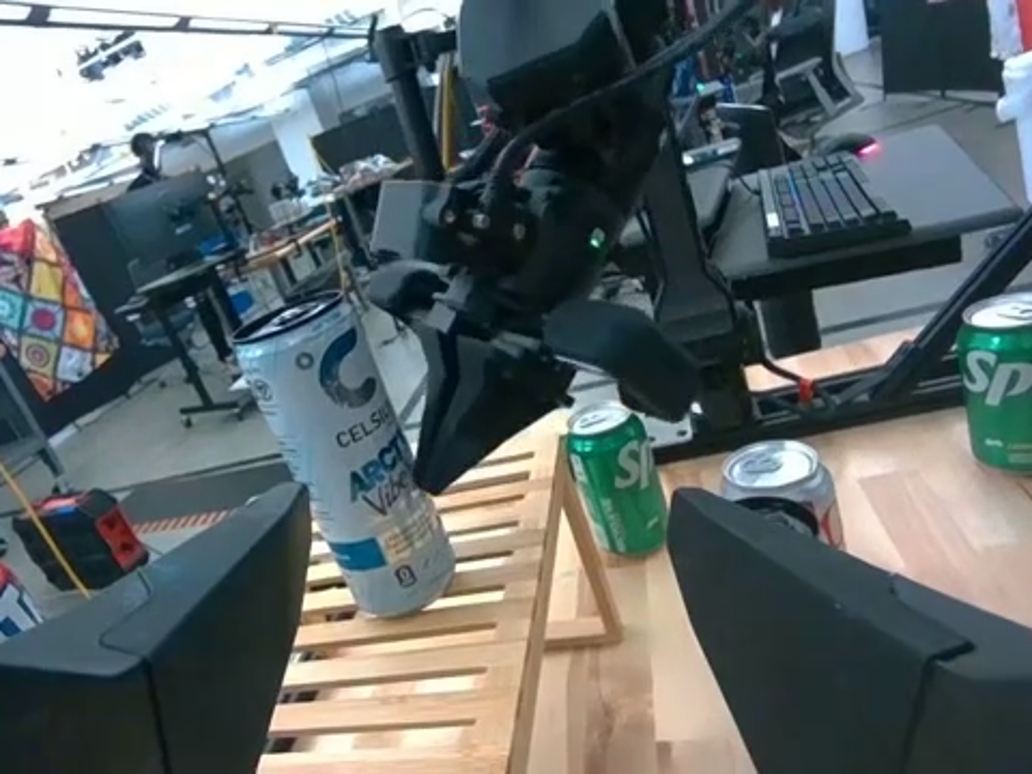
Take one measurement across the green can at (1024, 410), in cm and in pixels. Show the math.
True size ≈ 13.0 cm
Opposite edges: (1012, 296), (1031, 473)
Apparent size = √((1031 - 1012)² + (473 - 296)²) = 178 px
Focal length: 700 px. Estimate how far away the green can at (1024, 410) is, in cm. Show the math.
Depth = focal length · true size / apparent size = 700 · 13.0 / 178 = 51.1 cm
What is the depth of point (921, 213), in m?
0.869
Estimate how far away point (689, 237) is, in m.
0.602
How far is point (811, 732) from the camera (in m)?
0.073
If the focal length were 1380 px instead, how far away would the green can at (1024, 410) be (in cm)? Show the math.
Depth = focal length · true size / apparent size = 1380 · 13.0 / 178 = 100.8 cm
